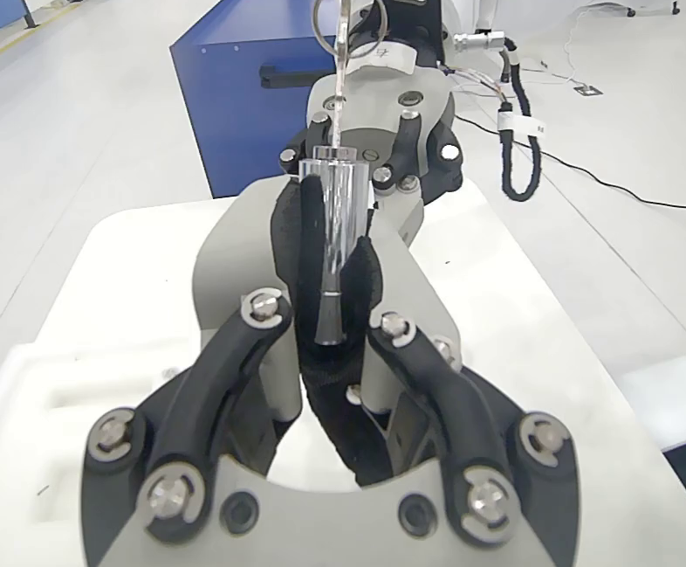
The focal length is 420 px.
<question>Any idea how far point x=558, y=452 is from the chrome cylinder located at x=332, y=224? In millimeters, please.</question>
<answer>Looks like 73 mm.</answer>
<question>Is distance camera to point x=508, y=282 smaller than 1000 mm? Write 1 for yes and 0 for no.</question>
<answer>1</answer>
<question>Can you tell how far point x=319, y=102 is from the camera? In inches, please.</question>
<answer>Estimated at 7.9 in.</answer>
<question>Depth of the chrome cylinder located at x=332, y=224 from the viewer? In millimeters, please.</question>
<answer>Approximately 116 mm.</answer>
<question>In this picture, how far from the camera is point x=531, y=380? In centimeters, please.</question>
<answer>That's 41.9 cm.</answer>
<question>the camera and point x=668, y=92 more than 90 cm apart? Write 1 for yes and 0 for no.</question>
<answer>1</answer>
